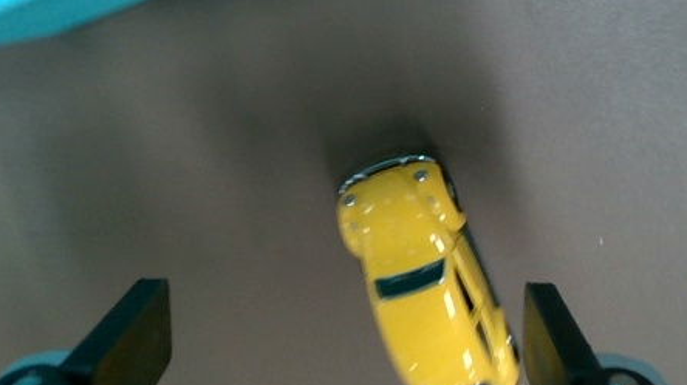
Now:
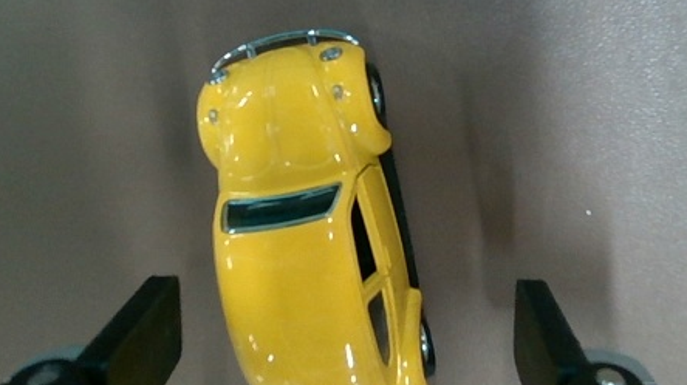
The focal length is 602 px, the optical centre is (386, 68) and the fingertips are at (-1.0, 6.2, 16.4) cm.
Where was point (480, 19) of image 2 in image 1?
[508, 129]
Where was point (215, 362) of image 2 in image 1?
[363, 368]
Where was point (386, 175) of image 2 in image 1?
[467, 240]
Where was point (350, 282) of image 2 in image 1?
[462, 318]
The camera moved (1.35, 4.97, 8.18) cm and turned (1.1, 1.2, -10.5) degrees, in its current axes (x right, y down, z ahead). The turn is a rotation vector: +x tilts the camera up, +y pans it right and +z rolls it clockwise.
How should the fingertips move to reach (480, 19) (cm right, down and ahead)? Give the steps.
Match in image 1: (508, 129)
Lens distortion: small
Corrected for the turn = (508, 129) rotated by (-1.1, -1.2, 10.5) degrees = (481, 160)
Disparity in y = 160 − 19 = 141 px
Pixels from centre = 160 − 68 = 92 px
Depth = (focal length × move down − pixels from centre × move ahead) ÷ disparity = (602 × 4.97 − 92 × 8.18) ÷ 141 = (2991.94 − 752.56) ÷ 141 = 2239.38 ÷ 141 = 15.9 cm
Right of the camera = (x − centre x) × depth ÷ focal length = (480 − 386) × 15.9 ÷ 602 = 2.5 cm
Down from the camera = (y − centre y) × depth ÷ focal length = (19 − 68) × 15.9 ÷ 602 = -1.3 cm
Offset = (right, down, depth) − fingertips = (2.5, -1.3, 15.9) − (-1.0, 6.2, 16.4) = (3.5, -7.5, -0.5) cm
Between the fingers? no
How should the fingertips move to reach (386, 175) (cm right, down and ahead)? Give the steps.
Match in image 1: (467, 240)
Lens distortion: small
Corrected for the turn = (467, 240) rotated by (-1.1, -1.2, 10.5) degrees = (421, 263)
Disparity in y = 263 − 175 = 88 px
Pixels from centre = 263 − 68 = 195 px
Depth = (focal length × move down − pixels from centre × move ahead) ÷ disparity = (602 × 4.97 − 195 × 8.18) ÷ 88 = (2991.94 − 1595.1) ÷ 88 = 1396.84 ÷ 88 = 15.9 cm
Right of the camera = (x − centre x) × depth ÷ focal length = (386 − 386) × 15.9 ÷ 602 = 0.0 cm
Down from the camera = (y − centre y) × depth ÷ focal length = (175 − 68) × 15.9 ÷ 602 = 2.8 cm
Offset = (right, down, depth) − fingertips = (0.0, 2.8, 15.9) − (-1.0, 6.2, 16.4) = (1.0, -3.4, -0.5) cm
Between the fingers? no
